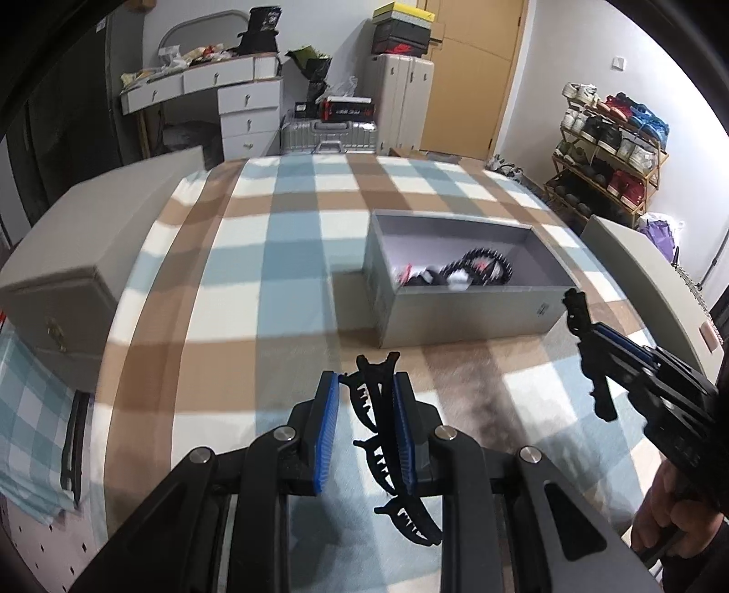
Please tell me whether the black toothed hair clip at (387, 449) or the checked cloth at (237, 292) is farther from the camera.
The checked cloth, I'd say.
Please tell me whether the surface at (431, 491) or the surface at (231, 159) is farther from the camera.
The surface at (231, 159), I'd say.
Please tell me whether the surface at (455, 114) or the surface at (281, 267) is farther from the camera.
The surface at (455, 114), I'd say.
